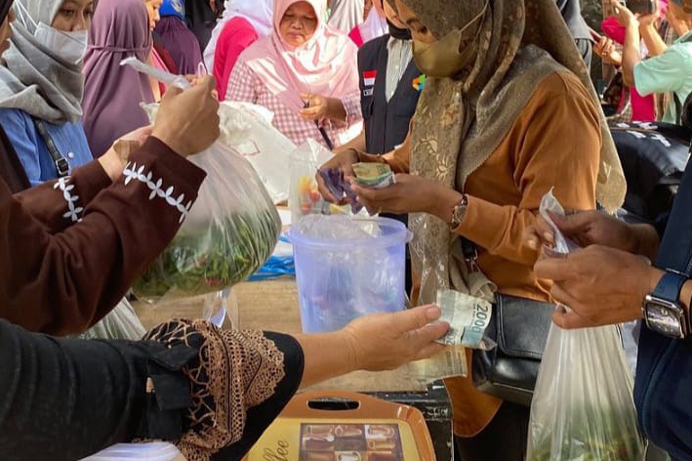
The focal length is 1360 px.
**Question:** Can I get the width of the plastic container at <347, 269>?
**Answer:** I'd estimate 19 cm.

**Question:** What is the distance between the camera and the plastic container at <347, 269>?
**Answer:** Around 200 cm.

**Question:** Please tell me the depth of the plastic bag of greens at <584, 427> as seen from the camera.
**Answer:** The plastic bag of greens at <584, 427> sits about 177 cm away.

